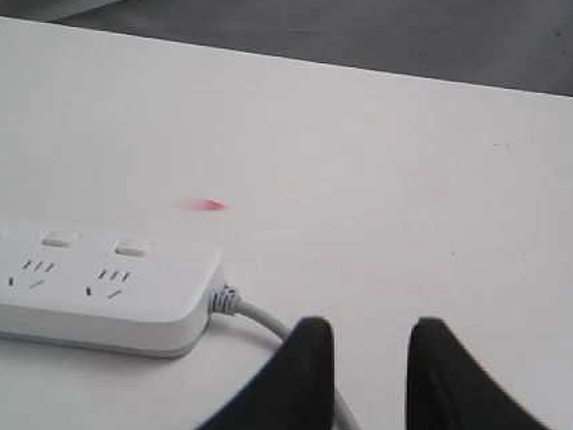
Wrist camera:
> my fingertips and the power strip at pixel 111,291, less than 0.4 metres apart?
yes
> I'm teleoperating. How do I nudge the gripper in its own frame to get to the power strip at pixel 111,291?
left 0.131 metres, down 0.087 metres, forward 0.214 metres
